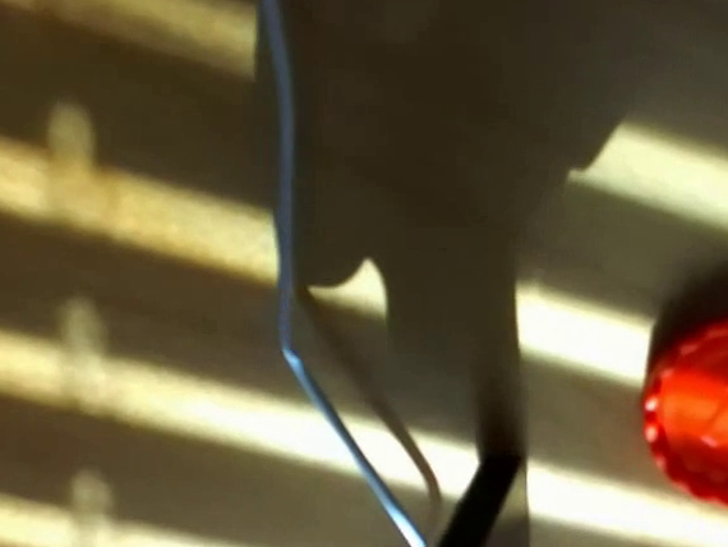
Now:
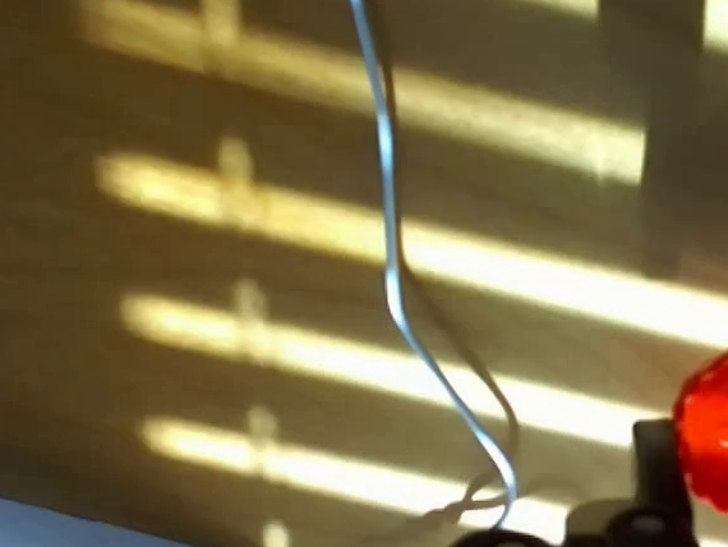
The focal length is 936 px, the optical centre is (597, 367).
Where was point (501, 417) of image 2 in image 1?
[420, 486]
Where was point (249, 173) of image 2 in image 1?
[91, 151]
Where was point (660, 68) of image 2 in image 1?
[645, 45]
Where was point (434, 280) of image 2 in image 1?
[341, 305]
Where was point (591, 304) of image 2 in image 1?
[544, 343]
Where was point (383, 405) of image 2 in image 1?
[263, 471]
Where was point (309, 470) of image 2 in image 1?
out of view
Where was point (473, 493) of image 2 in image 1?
out of view
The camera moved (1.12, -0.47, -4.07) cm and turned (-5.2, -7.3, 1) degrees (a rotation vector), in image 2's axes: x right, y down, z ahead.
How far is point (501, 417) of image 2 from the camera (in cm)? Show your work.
In image 1: (420, 486)
Lens distortion: small
Without the rotation = (420, 486) rotated by (5.2, 7.3, -1) degrees = (543, 401)
Shift in x = 543 - 501 = 42 px
Pixels from centre = 543 - 597 = -54 px
Depth = (focal length · move right - pixels from centre · move ahead) / shift = (936 · 1.12 - (-54) · (-4.07)) / 42 = (1048.32 - 219.78) / 42 = 828.54 / 42 = 19.7 cm
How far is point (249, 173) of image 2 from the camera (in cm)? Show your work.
In image 1: (91, 151)
Lens distortion: small
Without the rotation = (91, 151) rotated by (5.2, 7.3, -1) degrees = (222, 82)
Shift in y = 82 - 173 = -91 px
Pixels from centre = 82 - 367 = -285 px
Depth = (focal length · move down - pixels from centre · move ahead) / shift = (936 · (-0.47) - (-285) · (-4.07)) / (-91) = (-439.92 - 1159.95) / (-91) = -1599.87 / (-91) = 17.6 cm
